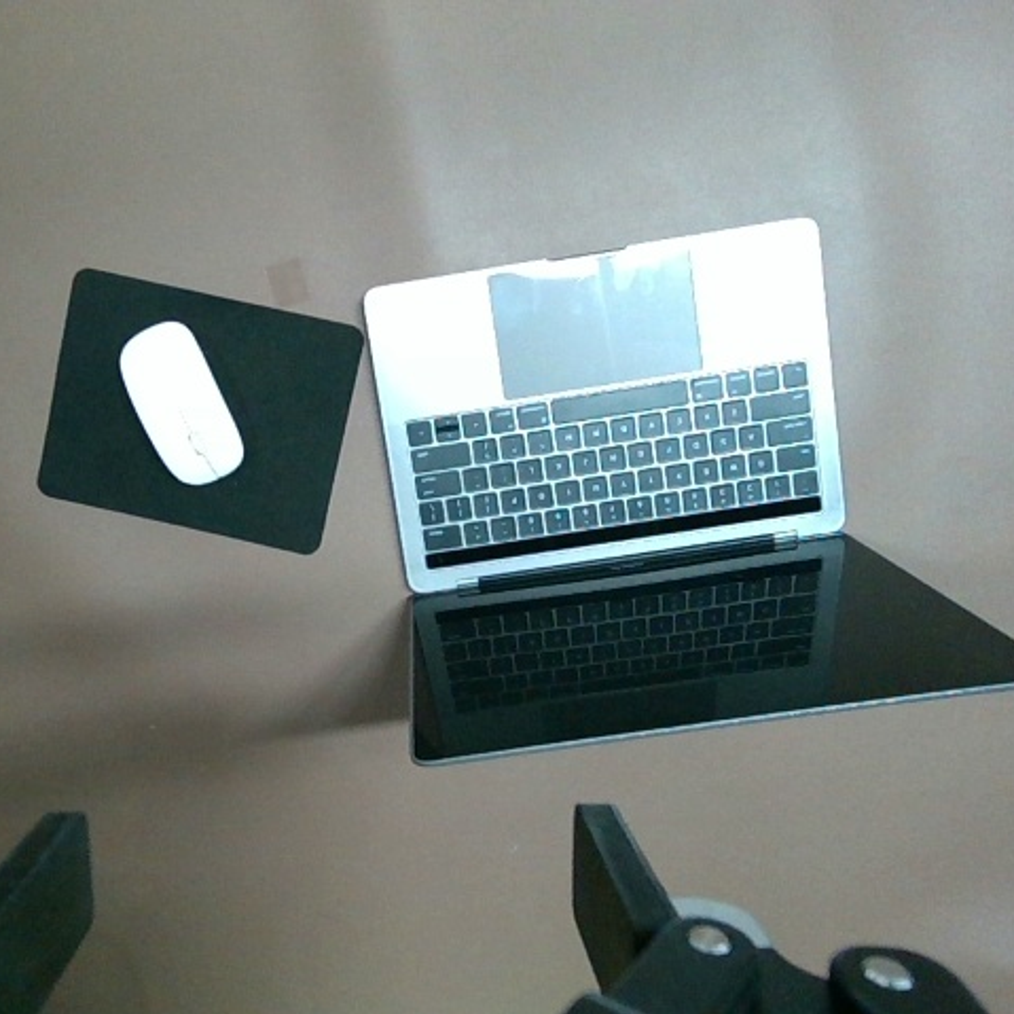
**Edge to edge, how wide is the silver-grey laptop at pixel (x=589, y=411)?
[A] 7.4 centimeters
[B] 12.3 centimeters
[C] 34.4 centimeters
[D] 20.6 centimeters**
D

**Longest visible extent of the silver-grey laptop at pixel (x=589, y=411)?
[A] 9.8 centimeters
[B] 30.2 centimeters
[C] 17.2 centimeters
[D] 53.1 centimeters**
B

